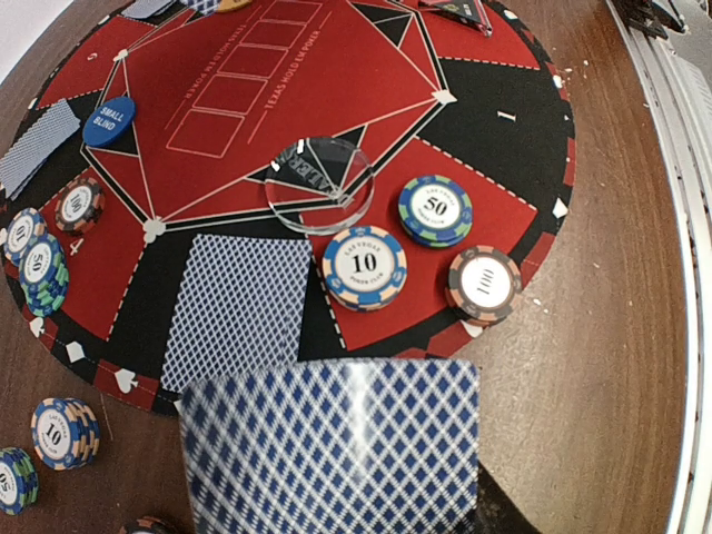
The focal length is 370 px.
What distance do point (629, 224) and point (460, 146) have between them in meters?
0.129

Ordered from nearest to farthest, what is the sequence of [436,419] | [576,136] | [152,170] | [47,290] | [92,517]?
[436,419] → [92,517] → [47,290] → [152,170] → [576,136]

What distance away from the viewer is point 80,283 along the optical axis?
0.184m

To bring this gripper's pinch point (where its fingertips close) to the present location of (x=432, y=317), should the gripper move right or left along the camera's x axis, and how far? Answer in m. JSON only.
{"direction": "right", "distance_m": 0.032}

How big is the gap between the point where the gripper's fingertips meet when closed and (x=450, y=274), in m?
0.112

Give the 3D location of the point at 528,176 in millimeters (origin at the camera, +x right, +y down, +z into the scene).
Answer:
(103, -64, 215)

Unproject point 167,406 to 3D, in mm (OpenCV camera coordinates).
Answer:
(-101, 65, 165)

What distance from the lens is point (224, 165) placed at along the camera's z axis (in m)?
0.210

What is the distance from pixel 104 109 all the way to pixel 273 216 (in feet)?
0.602

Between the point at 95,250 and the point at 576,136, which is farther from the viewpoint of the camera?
the point at 576,136

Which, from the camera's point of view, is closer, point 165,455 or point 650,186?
point 165,455

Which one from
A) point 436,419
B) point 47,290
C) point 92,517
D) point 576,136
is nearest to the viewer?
point 436,419

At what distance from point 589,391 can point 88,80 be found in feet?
1.474

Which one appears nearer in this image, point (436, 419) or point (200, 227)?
point (436, 419)

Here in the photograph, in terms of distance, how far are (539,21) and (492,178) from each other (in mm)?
223

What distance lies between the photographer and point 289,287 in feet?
0.600

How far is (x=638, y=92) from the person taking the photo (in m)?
0.258

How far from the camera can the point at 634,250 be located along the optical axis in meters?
0.204

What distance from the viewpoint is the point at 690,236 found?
0.693 ft

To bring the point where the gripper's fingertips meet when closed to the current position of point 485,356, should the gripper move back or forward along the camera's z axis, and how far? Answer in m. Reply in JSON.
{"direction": "forward", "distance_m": 0.088}

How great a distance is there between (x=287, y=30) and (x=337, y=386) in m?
0.298

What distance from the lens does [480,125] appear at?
0.226 m

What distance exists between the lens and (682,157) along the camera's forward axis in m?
0.236

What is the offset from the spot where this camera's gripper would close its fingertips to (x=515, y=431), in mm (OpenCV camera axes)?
(75, 25, 77)

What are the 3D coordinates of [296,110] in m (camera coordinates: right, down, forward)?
(-0.045, -0.109, 0.225)

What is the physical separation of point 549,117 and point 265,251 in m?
0.216

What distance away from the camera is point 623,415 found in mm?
171
